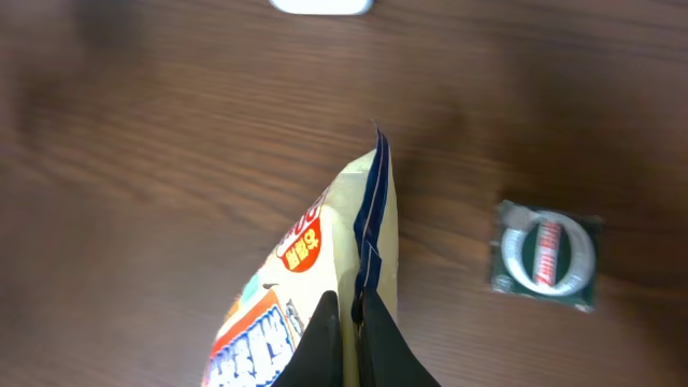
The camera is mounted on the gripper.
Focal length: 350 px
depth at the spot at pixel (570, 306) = 9.7 in
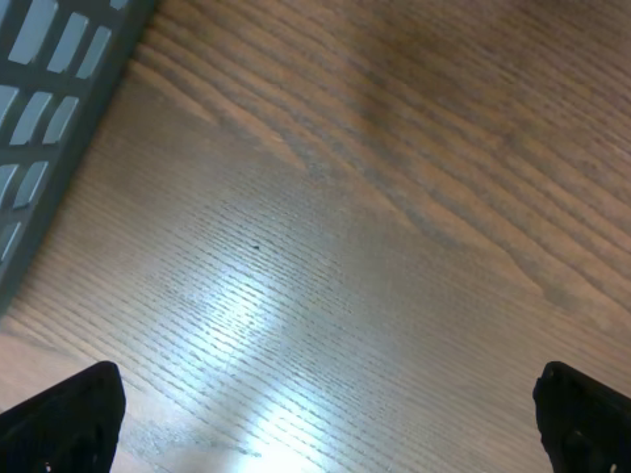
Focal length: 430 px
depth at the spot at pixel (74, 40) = 7.2 in
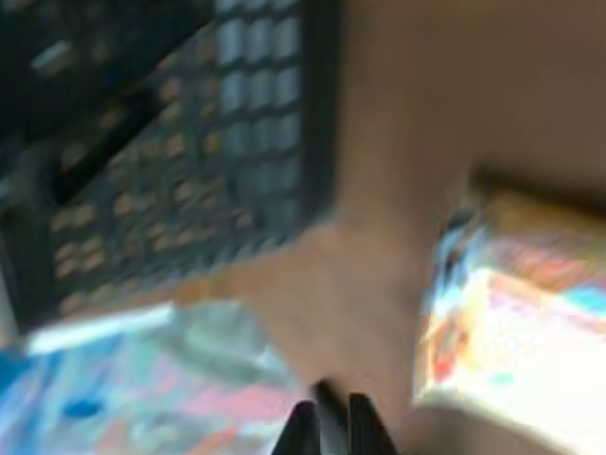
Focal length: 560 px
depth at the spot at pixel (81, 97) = 7.0 in
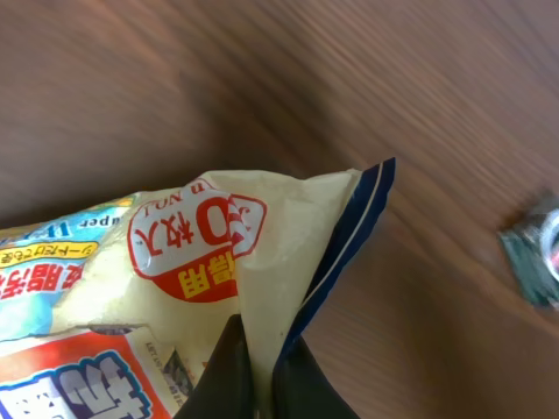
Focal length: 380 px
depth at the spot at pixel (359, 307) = 9.2 in
